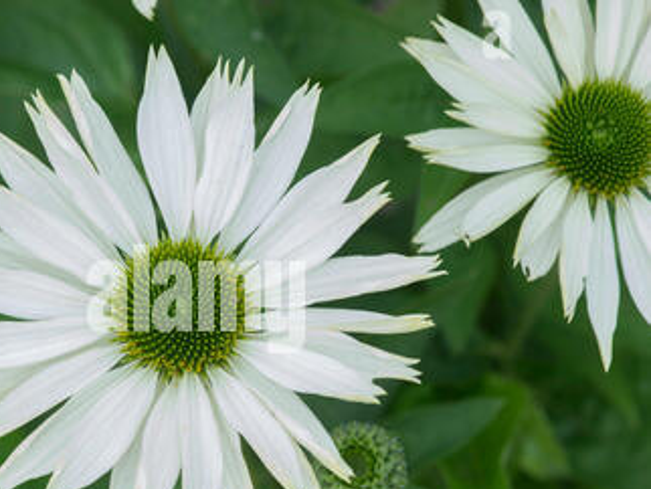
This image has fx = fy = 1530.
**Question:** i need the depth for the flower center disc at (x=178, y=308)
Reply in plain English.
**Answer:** Measured from the camera, the flower center disc at (x=178, y=308) is 305 mm away.

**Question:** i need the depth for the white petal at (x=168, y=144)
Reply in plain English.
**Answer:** Measured from the camera, the white petal at (x=168, y=144) is 298 mm away.

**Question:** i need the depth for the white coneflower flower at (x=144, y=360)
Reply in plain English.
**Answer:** Measured from the camera, the white coneflower flower at (x=144, y=360) is 306 mm away.

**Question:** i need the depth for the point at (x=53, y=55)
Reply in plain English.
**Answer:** Measured from the camera, the point at (x=53, y=55) is 401 mm away.

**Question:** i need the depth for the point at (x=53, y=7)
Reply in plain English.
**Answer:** Measured from the camera, the point at (x=53, y=7) is 406 mm away.

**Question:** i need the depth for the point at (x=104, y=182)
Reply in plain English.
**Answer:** Measured from the camera, the point at (x=104, y=182) is 295 mm away.

